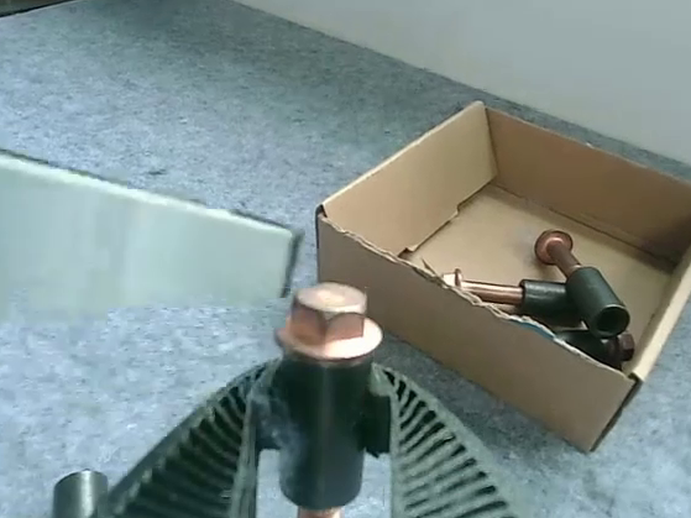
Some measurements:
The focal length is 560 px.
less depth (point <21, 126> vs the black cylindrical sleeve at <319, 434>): The black cylindrical sleeve at <319, 434>.
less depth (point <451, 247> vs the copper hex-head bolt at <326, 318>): The copper hex-head bolt at <326, 318>.
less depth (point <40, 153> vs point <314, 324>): Point <314, 324>.
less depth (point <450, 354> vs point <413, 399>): Point <413, 399>.
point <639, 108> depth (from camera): 0.415 metres.
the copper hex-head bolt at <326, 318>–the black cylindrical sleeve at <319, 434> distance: 0.023 metres.
